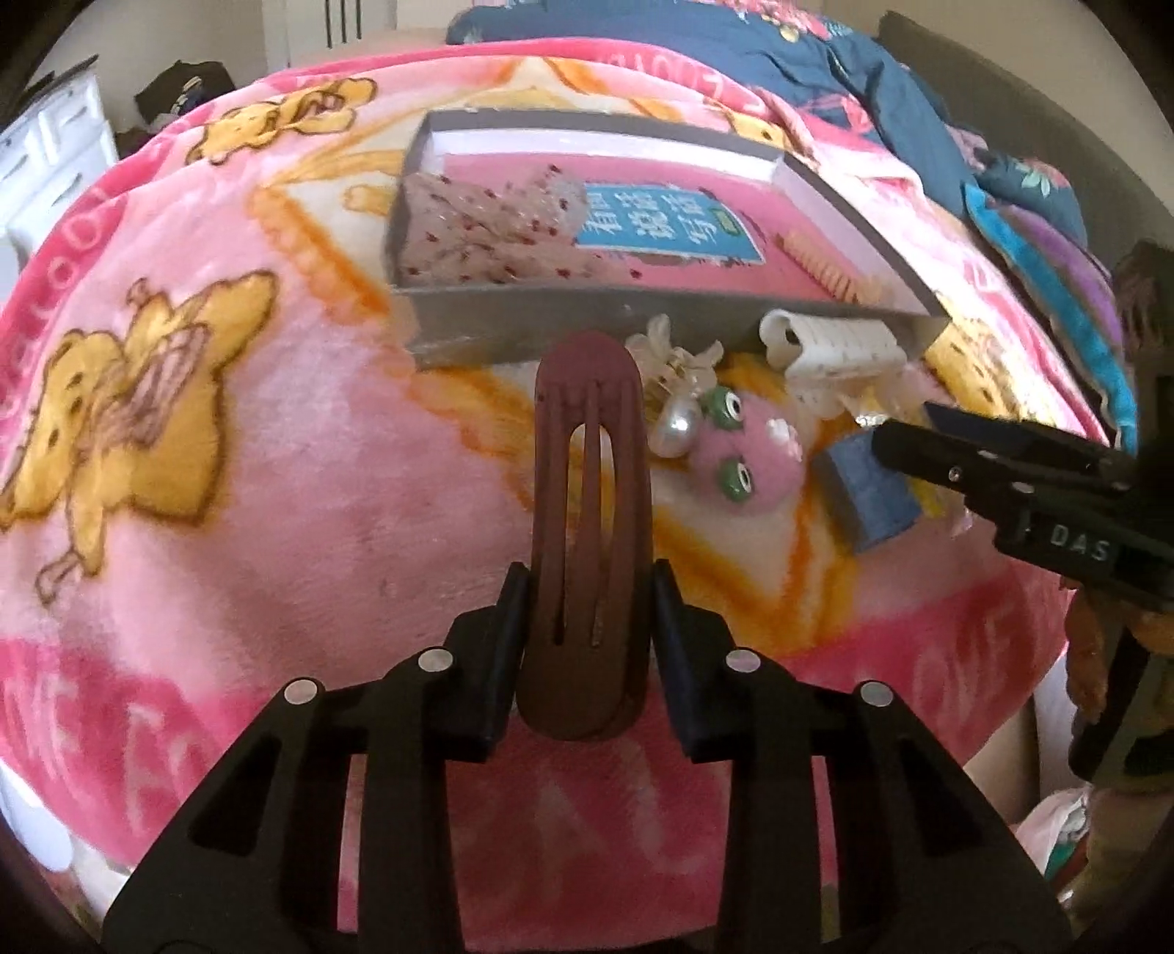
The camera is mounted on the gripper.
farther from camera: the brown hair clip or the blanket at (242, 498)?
The blanket
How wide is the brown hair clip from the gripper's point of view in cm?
Approx. 3.1 centimetres
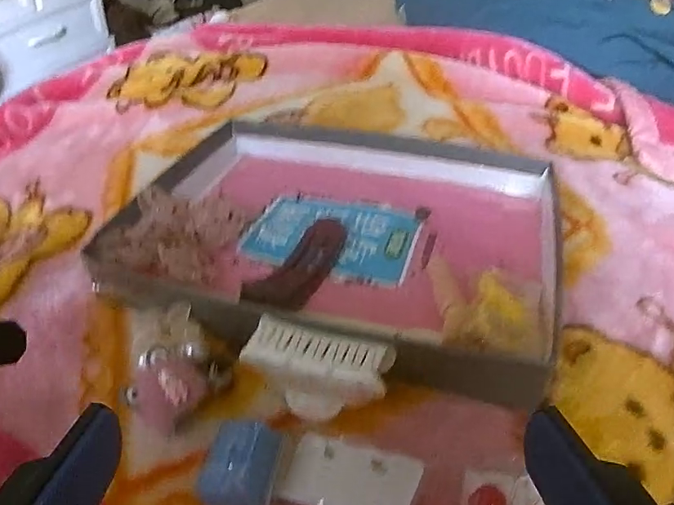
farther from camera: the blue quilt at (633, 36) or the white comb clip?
The blue quilt
